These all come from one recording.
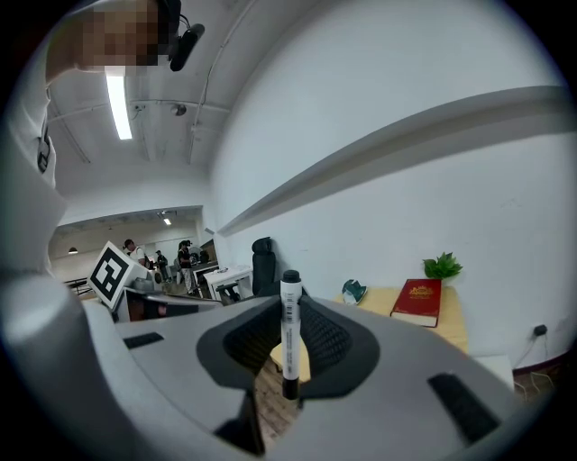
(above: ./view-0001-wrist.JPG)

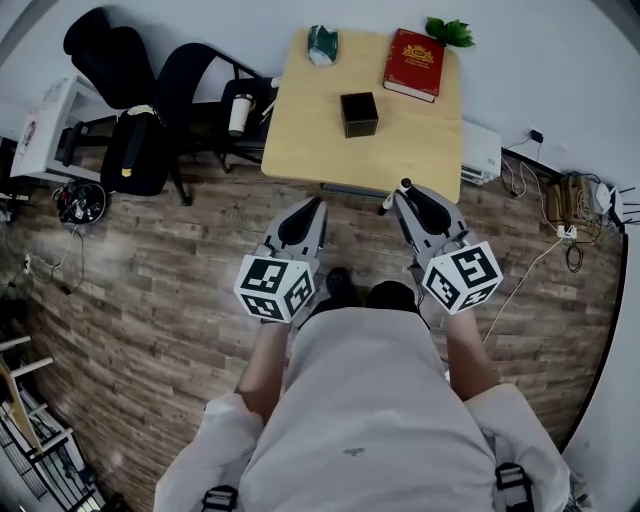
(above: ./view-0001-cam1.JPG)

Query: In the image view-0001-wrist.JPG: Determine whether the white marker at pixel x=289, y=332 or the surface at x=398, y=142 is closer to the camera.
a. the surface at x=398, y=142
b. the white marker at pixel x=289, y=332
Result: b.
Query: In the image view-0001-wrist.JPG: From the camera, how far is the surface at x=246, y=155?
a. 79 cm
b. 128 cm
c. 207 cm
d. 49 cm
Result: b.
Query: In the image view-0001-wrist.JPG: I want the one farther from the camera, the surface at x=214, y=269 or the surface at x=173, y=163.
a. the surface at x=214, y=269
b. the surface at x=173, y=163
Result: a.
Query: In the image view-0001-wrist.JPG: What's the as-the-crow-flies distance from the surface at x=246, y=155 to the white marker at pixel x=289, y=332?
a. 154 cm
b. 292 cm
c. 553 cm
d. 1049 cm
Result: a.
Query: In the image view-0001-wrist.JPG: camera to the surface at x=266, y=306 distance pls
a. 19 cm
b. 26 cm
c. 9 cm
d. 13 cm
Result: c.
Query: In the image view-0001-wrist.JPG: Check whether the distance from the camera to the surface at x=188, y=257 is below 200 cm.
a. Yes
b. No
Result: b.
